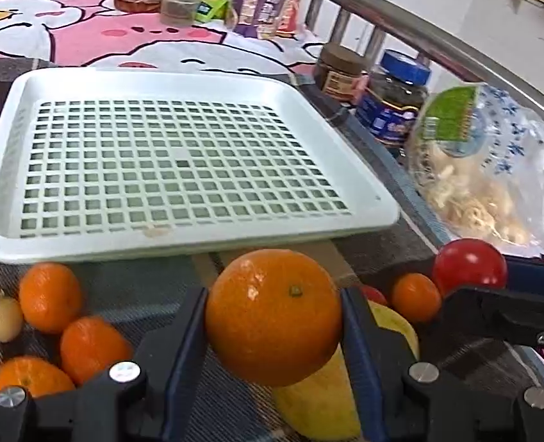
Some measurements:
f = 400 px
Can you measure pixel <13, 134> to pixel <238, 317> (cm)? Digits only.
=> 27.4
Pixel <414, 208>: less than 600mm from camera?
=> Yes
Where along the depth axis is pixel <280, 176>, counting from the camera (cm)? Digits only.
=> 35.5
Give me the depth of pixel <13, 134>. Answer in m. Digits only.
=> 0.264
